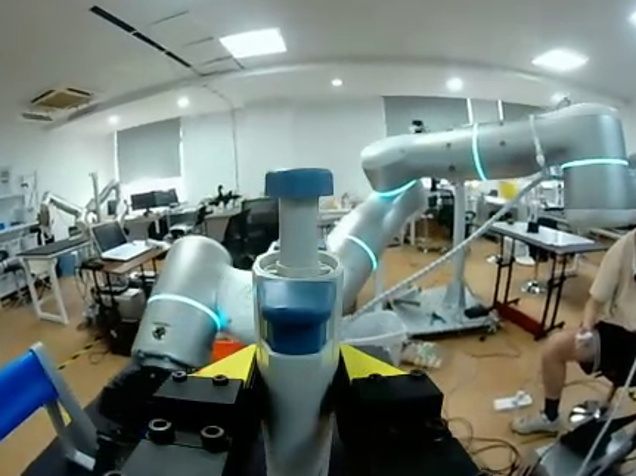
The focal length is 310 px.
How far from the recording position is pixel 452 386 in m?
1.579

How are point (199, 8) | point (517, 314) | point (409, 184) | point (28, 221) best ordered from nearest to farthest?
point (409, 184) → point (199, 8) → point (517, 314) → point (28, 221)

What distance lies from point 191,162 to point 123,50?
312.1cm

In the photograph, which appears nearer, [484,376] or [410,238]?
[484,376]

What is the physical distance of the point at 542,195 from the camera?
151.92 inches

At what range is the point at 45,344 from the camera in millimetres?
1876

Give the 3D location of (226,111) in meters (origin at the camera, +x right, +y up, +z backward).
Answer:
(-1.583, 2.233, -5.015)

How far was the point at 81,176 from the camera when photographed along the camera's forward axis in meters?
4.577

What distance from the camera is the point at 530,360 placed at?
5.399 ft

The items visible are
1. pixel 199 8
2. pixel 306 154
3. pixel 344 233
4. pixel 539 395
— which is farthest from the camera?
pixel 306 154

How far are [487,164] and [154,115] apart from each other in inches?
221.05

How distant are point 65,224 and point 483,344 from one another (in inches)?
223.02

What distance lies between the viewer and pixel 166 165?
17.374ft

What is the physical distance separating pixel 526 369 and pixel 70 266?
5750 mm

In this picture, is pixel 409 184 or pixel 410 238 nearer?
pixel 409 184

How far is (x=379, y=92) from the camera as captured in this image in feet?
15.470

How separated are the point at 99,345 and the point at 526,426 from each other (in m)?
2.971

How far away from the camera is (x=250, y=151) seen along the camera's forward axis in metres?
5.177

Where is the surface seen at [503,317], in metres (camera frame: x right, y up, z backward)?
(1.585, -0.678, -2.264)

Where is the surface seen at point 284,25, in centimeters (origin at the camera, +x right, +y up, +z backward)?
(-28.0, 195.8, -239.5)

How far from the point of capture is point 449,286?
240.4cm

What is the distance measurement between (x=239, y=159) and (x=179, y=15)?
3390 millimetres

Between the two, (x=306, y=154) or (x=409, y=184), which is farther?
(x=306, y=154)
